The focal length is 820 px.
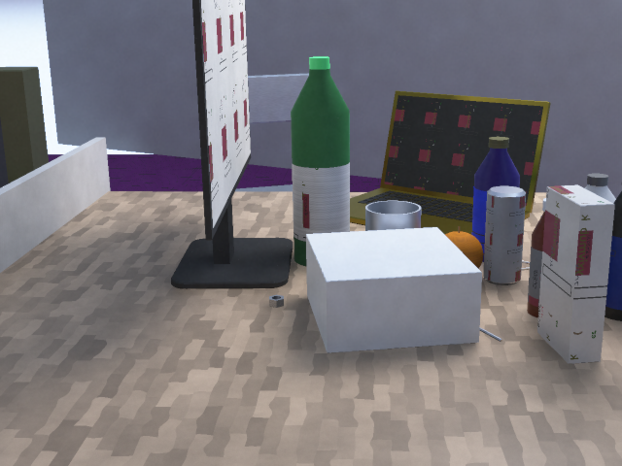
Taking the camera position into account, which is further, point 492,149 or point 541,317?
point 492,149

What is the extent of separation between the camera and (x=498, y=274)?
116.0 centimetres

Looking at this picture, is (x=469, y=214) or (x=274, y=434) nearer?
(x=274, y=434)

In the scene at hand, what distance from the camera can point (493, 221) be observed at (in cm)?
114.5

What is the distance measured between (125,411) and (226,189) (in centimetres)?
39.5

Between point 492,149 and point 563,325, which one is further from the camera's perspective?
point 492,149

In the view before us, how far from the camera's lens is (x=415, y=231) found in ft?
3.663

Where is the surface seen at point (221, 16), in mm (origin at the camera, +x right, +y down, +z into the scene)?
(-120, -288, 1097)

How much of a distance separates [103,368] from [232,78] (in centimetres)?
49.4

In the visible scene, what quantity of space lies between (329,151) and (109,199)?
2.155 feet

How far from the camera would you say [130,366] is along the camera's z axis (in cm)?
93.5

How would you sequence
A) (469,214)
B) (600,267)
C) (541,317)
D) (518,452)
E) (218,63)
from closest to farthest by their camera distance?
(518,452) < (600,267) < (541,317) < (218,63) < (469,214)

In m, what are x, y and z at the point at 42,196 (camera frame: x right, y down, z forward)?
(-0.461, -0.062, 1.410)

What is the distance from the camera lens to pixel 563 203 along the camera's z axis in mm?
912

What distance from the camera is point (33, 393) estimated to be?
2.872 feet

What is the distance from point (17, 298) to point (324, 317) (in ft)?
1.518

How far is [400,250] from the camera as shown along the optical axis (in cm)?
103.6

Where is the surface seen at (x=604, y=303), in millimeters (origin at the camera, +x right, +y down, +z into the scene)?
(322, 77, 905)

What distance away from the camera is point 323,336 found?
98.7 centimetres

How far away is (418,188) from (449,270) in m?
0.693

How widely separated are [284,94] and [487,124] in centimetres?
136.8

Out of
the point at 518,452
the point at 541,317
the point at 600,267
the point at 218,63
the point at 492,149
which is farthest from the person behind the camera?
the point at 492,149

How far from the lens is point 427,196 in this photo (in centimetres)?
161.7
